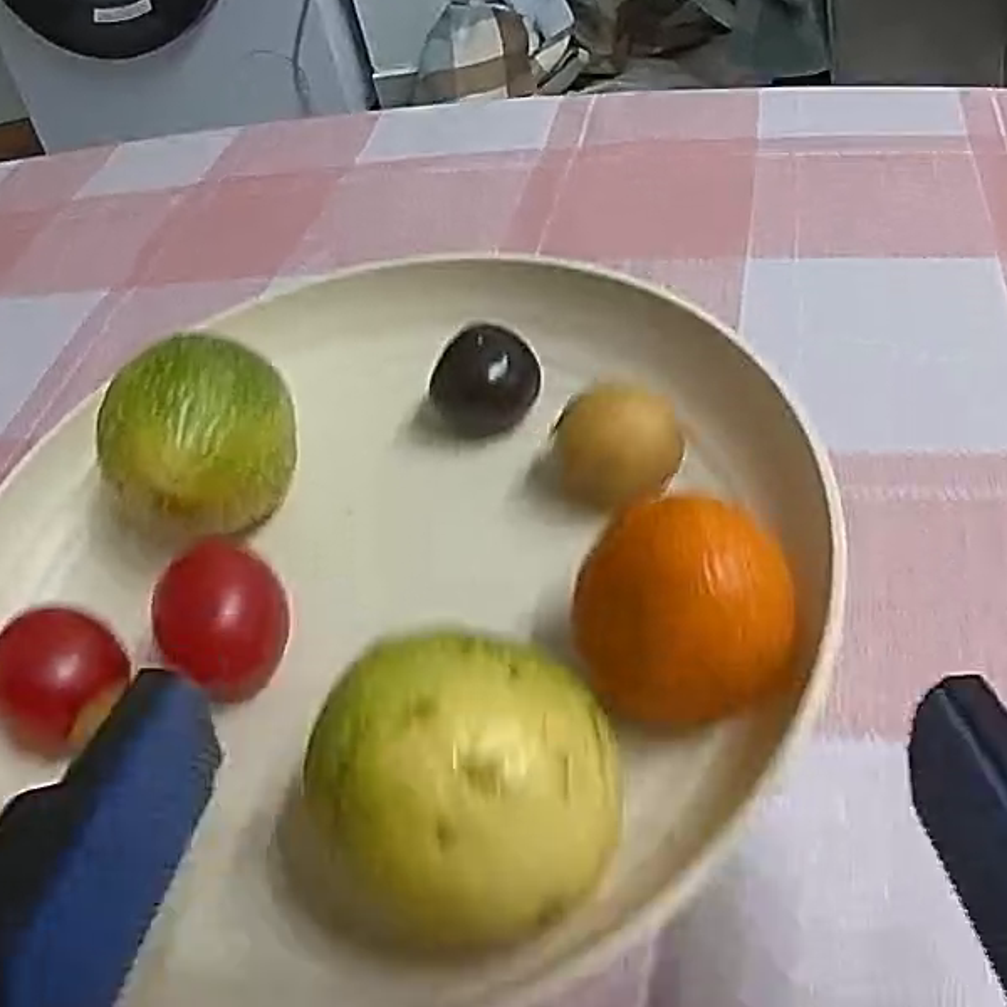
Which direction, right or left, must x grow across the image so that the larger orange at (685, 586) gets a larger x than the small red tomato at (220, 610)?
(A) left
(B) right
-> (B)
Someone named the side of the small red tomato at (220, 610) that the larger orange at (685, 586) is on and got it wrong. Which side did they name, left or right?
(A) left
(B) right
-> (A)
